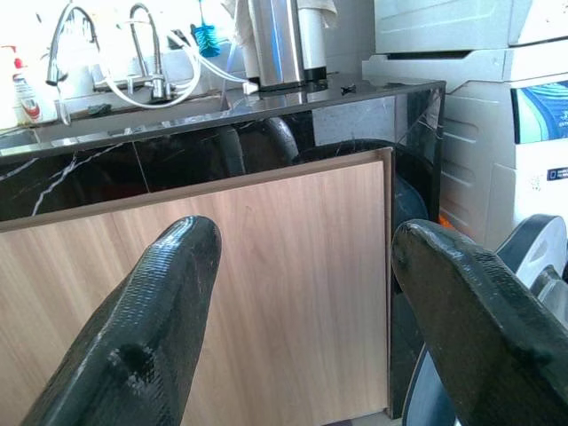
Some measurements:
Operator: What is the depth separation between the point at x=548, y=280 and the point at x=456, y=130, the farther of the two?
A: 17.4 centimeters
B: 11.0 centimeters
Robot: A
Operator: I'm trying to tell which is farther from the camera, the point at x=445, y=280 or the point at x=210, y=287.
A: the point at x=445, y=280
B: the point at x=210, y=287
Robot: B
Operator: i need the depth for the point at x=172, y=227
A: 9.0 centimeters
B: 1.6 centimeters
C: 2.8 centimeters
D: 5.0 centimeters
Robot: A
